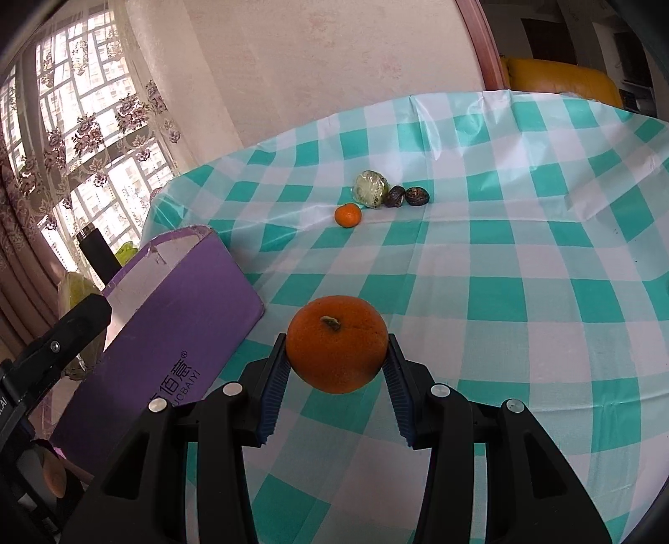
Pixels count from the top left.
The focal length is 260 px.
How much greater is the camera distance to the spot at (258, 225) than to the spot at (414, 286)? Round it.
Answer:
0.17 m
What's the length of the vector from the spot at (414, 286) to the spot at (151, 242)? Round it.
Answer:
0.42 m
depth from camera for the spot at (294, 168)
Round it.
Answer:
0.50 m
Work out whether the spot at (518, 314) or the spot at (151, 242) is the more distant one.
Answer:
the spot at (151, 242)
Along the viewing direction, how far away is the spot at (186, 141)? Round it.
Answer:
0.88 m
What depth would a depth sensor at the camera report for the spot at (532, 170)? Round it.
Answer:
0.28 m
